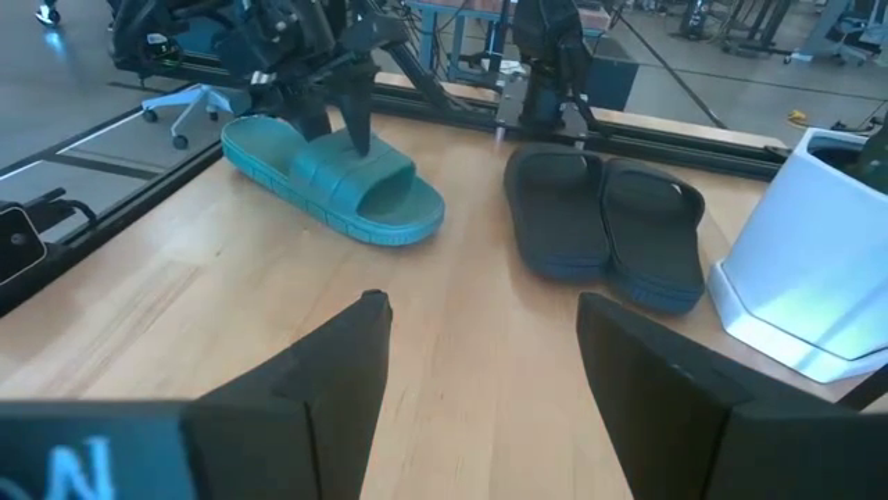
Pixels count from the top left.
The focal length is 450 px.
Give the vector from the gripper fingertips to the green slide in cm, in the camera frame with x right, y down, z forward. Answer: (-10.5, -8.0, 27.3)
